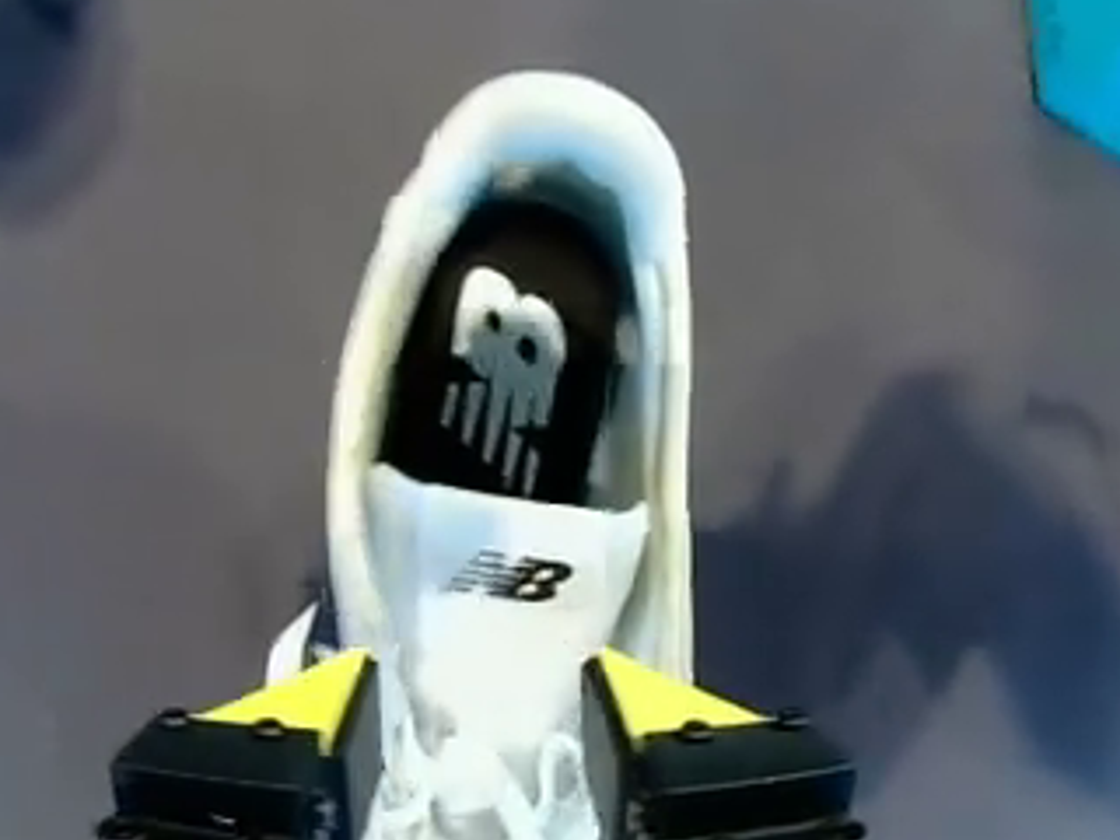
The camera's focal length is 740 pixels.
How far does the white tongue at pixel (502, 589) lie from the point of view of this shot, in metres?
Estimated at 0.135 metres.
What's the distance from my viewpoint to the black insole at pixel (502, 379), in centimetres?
Roughly 19.8 centimetres from the viewpoint.
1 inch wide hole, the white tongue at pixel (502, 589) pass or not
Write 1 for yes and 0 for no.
0
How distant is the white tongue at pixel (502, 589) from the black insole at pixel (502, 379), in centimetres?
Just about 7.4 centimetres.
